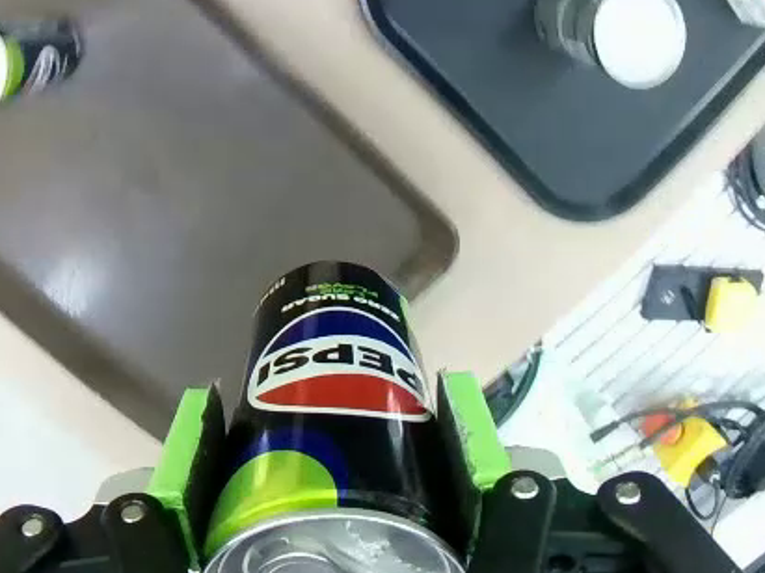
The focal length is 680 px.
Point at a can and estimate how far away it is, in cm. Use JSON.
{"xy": [328, 547], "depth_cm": 10.4}
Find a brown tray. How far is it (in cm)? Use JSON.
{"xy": [125, 209], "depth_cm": 46.0}
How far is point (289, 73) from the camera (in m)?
0.425
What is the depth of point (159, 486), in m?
0.113
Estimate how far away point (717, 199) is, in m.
0.613
